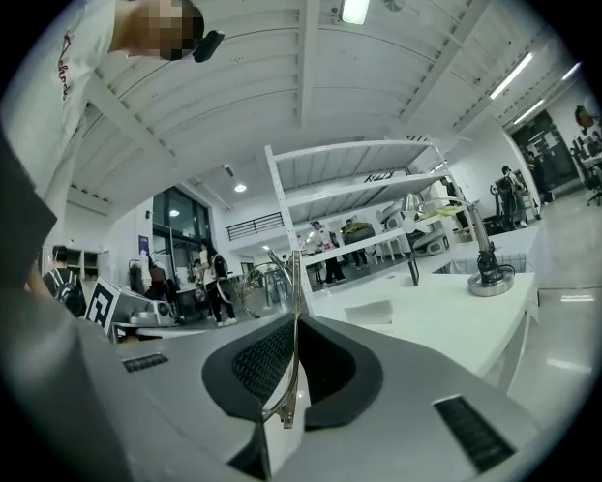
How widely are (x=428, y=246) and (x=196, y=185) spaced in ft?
21.69

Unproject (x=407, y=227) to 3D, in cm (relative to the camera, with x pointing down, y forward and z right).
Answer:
(-4.1, 41.2, 34.5)

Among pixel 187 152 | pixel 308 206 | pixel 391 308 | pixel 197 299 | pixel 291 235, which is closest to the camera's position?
pixel 391 308

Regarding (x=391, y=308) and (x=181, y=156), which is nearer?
(x=391, y=308)

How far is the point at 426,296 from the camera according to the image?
407 millimetres

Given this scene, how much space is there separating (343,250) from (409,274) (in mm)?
426

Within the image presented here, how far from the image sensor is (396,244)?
353.8 cm

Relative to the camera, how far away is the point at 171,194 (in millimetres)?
3965

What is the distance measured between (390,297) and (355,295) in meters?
0.20

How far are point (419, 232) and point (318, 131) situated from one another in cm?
402.0

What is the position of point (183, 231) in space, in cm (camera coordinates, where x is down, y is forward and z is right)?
(-30.3, 422.0, -403.3)

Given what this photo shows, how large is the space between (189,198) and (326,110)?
5937 millimetres

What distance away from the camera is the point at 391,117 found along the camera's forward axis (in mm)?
1798

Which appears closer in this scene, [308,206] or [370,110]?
[308,206]

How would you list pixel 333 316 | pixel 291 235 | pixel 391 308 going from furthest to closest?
pixel 291 235 → pixel 333 316 → pixel 391 308

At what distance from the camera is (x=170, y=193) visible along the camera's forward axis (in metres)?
3.92

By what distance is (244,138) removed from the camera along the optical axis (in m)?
1.65

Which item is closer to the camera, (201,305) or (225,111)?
(225,111)

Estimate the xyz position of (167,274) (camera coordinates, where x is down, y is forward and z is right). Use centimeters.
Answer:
(93.2, 313.8, -363.9)

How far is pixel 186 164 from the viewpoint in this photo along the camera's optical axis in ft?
5.22

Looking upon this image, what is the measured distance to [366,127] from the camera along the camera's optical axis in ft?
5.98

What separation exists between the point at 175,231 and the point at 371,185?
5.29m

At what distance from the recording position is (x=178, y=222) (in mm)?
4096
